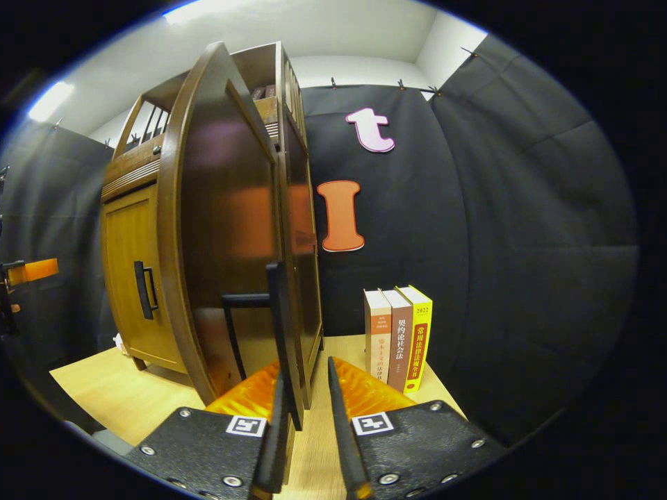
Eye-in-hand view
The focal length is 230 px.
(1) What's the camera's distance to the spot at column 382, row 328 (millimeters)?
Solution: Approximately 421mm
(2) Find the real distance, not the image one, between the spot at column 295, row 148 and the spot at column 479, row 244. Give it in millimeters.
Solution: Approximately 844mm
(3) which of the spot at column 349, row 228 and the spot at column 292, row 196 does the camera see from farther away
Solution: The spot at column 349, row 228
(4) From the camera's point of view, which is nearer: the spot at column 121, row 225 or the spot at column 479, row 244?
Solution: The spot at column 121, row 225
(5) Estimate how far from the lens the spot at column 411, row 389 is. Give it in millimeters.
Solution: Approximately 427mm
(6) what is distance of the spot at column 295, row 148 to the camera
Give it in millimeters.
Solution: Approximately 494mm
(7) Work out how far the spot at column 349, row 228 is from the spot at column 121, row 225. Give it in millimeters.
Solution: Approximately 807mm
